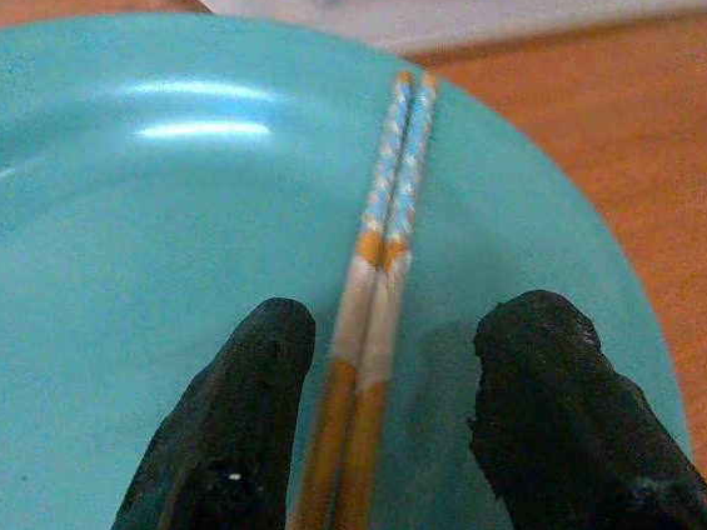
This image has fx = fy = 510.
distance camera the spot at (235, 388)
Around 71 mm.
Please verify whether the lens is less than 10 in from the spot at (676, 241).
yes
